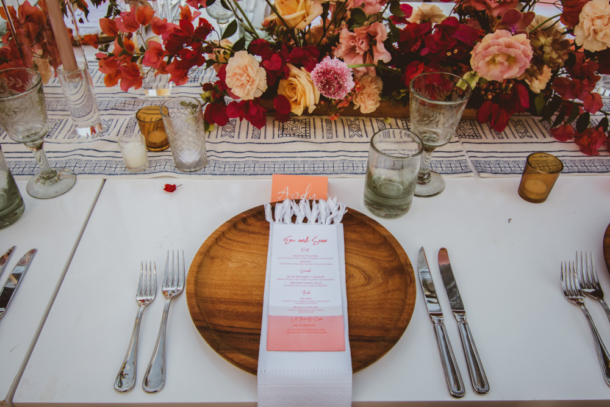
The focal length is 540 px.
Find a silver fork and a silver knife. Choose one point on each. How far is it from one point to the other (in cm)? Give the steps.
Silver fork: pixel (159, 349), depth ≈ 71.0 cm
Silver knife: pixel (439, 327), depth ≈ 74.4 cm
Difference in the image plane ≈ 37.5 cm
Depth difference = 74.4 − 71.0 = 3.4 cm
Straight-line distance = √(difference in the image plane² + depth difference²) = √(37.5² + 3.4²) = 37.7 cm
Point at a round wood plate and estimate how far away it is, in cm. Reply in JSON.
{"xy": [244, 287], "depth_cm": 76.7}
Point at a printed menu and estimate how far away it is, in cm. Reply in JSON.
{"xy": [305, 289], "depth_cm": 75.6}
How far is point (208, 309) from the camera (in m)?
0.735
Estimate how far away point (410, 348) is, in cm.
72.6
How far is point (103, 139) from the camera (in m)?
1.102
